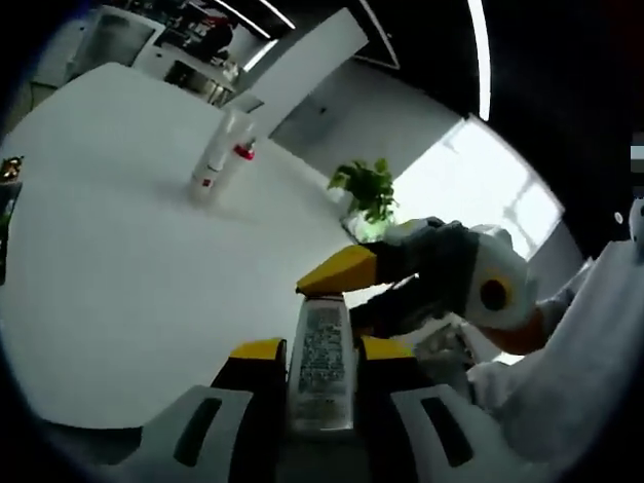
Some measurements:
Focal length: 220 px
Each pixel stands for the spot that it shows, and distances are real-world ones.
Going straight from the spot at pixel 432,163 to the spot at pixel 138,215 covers 271 centimetres.
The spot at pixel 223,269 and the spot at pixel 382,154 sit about 268 centimetres from each other.
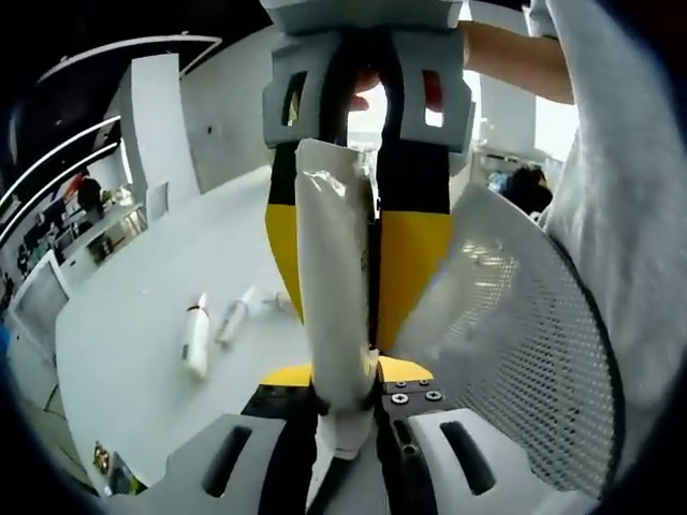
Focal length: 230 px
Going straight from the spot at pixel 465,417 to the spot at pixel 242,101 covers 333 centimetres.
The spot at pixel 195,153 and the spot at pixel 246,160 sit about 113 centimetres from each other.
